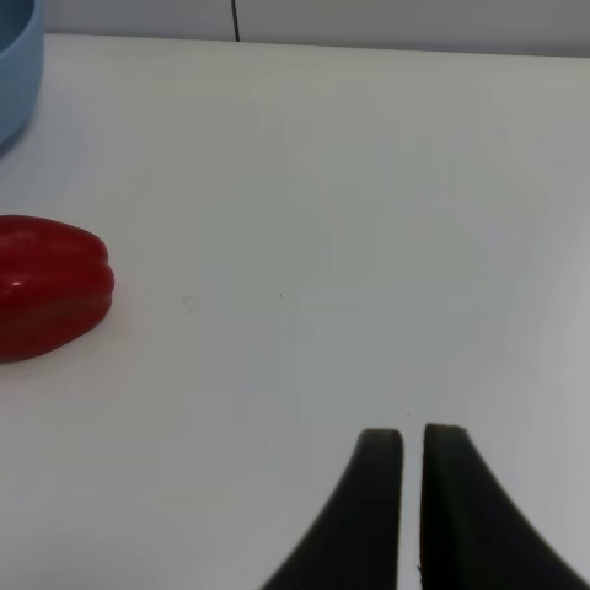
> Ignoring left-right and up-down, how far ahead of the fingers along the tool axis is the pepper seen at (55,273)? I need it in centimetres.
It's 27.1 cm.
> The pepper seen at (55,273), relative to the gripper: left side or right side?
My answer: left.
